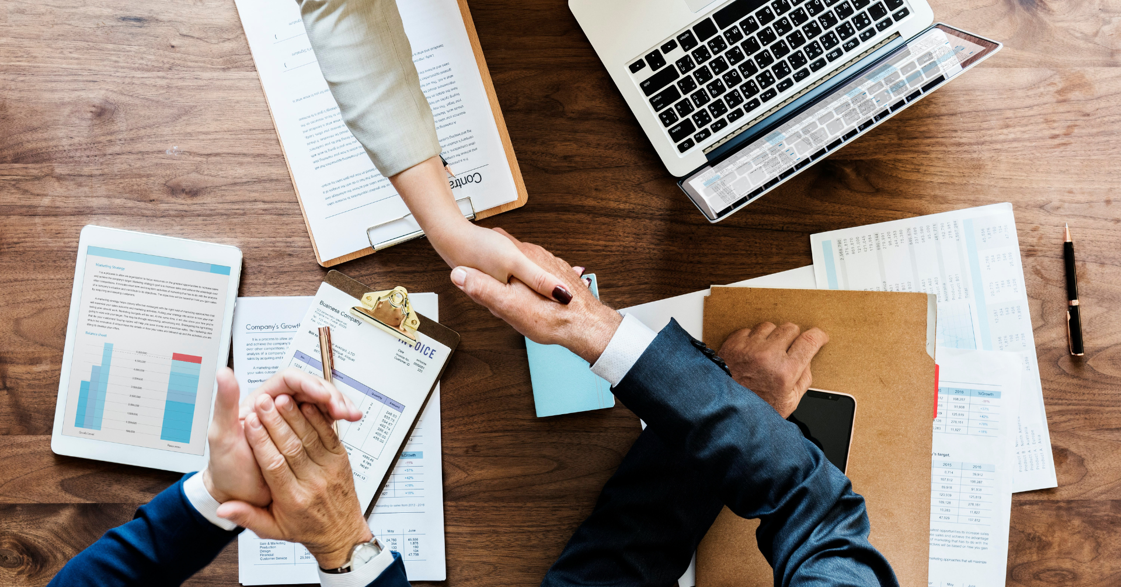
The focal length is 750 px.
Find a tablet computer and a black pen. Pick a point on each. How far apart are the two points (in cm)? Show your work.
Tablet computer: pixel (145, 347), depth: about 78.0 cm
Black pen: pixel (1072, 300), depth: about 79.2 cm
Offset in the image plane: about 97.2 cm
Depth offset = 79.2 - 78.0 = 1.2 cm
Straight-line distance = sqrt(offset in the image plane^2 + depth offset^2) = sqrt(97.2^2 + 1.2^2) = 97.2 cm
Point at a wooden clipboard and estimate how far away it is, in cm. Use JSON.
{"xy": [426, 330], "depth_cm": 78.1}
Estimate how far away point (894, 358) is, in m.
0.77
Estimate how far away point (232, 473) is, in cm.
67.5
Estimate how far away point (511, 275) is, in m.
0.65
